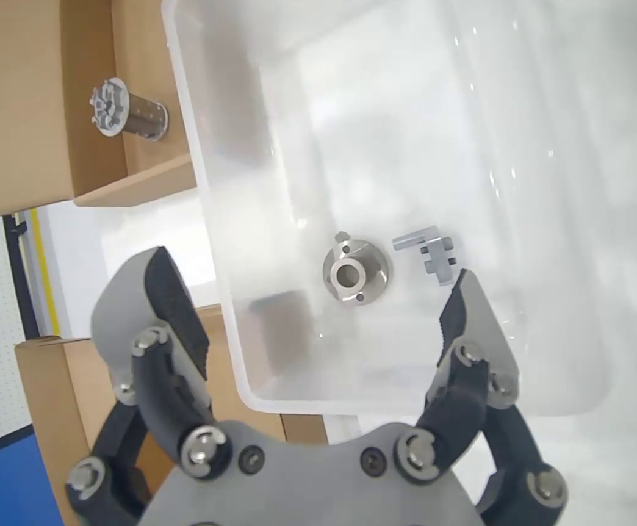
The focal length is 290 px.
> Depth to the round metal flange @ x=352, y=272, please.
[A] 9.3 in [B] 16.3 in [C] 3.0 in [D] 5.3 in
A
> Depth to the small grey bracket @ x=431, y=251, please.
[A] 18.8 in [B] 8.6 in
B
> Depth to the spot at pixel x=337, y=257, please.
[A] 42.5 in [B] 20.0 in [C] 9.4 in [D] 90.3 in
C
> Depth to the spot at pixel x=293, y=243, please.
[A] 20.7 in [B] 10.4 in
B
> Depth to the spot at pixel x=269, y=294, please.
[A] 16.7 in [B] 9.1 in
B
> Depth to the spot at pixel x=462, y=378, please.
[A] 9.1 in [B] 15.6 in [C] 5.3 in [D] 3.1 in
D
